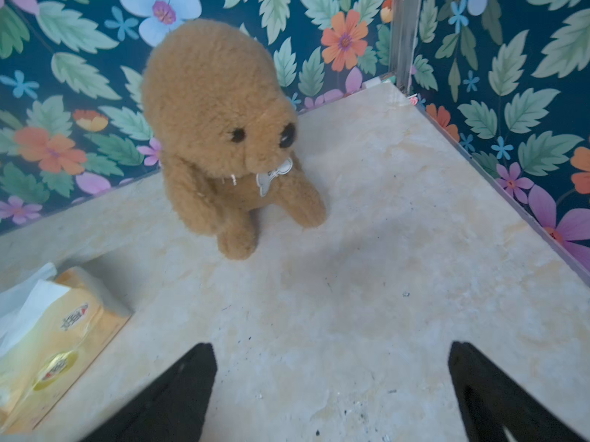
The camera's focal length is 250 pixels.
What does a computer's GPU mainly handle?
Graphics and parallel calculations
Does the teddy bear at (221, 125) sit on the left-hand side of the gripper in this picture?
yes
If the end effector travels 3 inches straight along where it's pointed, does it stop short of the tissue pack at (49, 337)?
yes
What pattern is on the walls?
Colorful flowers and leaves
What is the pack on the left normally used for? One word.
Wiping
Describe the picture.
A brown plush toy sits on a pale marbled surface near a corner with dark floral walls, with a tissue pack at the left and two black gripper fingers at the bottom.
